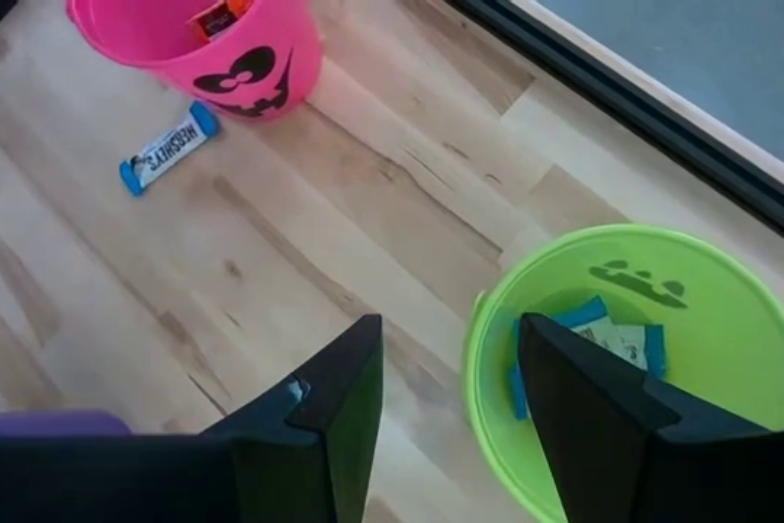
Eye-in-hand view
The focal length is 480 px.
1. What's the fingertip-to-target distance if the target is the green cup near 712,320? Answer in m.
0.202
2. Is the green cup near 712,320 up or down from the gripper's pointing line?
down
